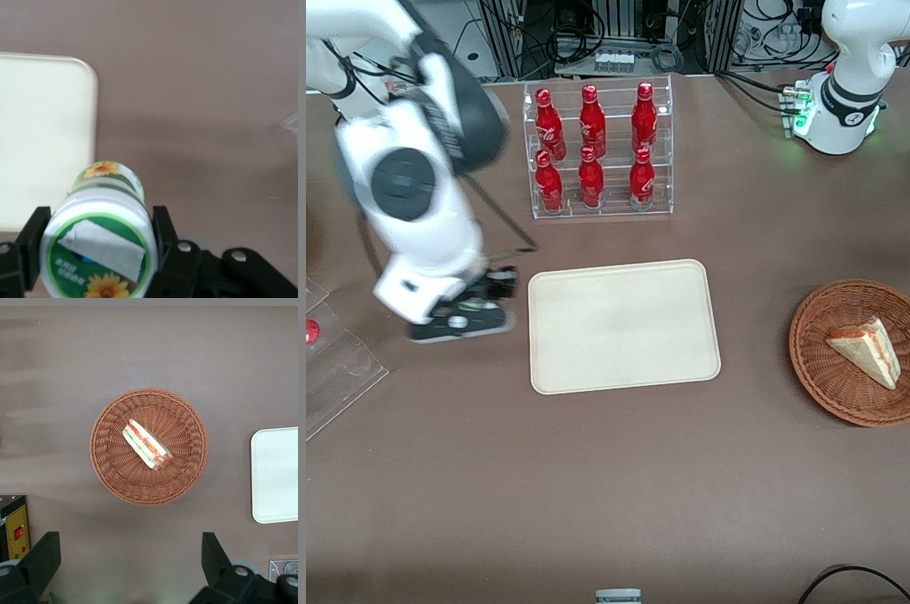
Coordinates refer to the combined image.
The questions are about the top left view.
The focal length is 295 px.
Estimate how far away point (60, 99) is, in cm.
42.9
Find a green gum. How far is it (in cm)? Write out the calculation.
Position in the image: (100, 241)
Opposite edges: (44, 229), (152, 229)
Size in the image = 152 − 44 = 108 px
Real size ≈ 4.7 cm
Depth = focal length × real size ÷ size in the image = 295 × 4.7 ÷ 108 = 12.8 cm
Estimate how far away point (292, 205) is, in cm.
48.6
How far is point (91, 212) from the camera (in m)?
0.12
